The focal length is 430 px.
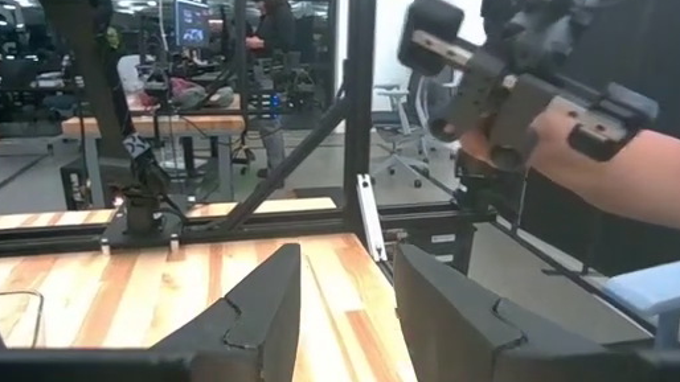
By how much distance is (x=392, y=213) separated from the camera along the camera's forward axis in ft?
2.704

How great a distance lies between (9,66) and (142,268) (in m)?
4.500

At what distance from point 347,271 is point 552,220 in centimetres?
242.5

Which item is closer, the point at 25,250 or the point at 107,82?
the point at 107,82

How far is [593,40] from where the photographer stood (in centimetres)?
226.9

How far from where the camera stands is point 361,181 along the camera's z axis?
0.741 metres

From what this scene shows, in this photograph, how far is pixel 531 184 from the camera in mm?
2864

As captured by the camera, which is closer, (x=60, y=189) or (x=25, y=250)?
(x=25, y=250)

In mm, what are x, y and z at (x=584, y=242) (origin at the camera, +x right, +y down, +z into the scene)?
(1351, 287, 2459)

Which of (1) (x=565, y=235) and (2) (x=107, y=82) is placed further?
(1) (x=565, y=235)

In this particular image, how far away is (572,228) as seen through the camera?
2539 mm

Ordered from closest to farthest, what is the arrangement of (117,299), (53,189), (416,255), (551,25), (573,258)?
(416,255) → (551,25) → (117,299) → (573,258) → (53,189)

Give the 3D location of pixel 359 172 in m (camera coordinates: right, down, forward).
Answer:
(0.032, -0.032, 0.744)

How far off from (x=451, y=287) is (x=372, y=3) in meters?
0.657

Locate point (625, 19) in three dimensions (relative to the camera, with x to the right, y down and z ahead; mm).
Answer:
(1335, -808, 2085)

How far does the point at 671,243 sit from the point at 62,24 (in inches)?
92.88

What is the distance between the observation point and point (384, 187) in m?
3.573

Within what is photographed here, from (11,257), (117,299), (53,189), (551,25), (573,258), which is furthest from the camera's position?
(53,189)

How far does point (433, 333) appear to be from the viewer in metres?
0.083

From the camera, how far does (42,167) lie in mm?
3941

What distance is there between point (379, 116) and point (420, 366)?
3729 millimetres

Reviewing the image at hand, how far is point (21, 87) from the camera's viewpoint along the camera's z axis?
3.901 meters

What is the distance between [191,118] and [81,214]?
117.3cm
